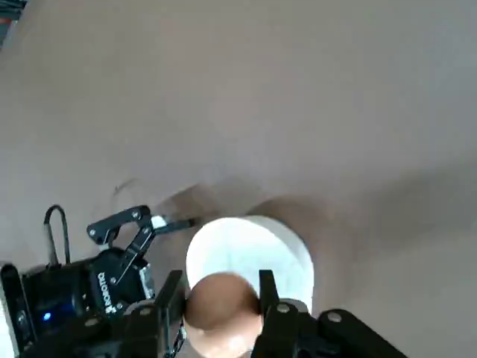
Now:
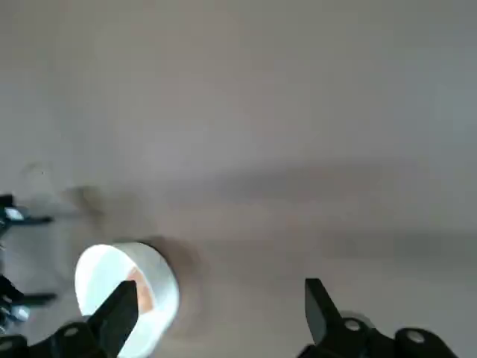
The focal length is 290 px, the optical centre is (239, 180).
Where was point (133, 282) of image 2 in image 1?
on the gripper
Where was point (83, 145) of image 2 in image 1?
[159, 138]
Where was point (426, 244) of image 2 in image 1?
out of view
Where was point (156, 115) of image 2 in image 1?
[234, 63]
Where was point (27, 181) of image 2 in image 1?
[108, 206]
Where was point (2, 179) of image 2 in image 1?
[83, 216]
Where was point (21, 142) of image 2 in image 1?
[93, 169]
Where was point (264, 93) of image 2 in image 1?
out of view
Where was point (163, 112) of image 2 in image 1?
[242, 55]
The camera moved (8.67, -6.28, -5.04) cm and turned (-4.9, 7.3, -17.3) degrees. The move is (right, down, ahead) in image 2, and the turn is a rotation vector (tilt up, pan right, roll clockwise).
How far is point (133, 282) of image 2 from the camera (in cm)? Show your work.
Match in image 1: it moves with the camera, so can't triangulate
Estimated depth ≈ 13.6 cm
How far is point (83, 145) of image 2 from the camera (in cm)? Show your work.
Match in image 1: (159, 138)
Lens distortion: small
Without the rotation = (159, 138) rotated by (4.9, -7.3, 17.3) degrees = (137, 81)
Shift in y = 81 - 145 = -64 px
Pixels from centre = 81 - 180 = -99 px
Depth = (focal length × move down - pixels from centre × move ahead) / shift = (290 × (-6.28) - (-99) × (-5.04)) / (-64) = (-1821.2 - 498.96) / (-64) = -2320.16 / (-64) = 36.3 cm
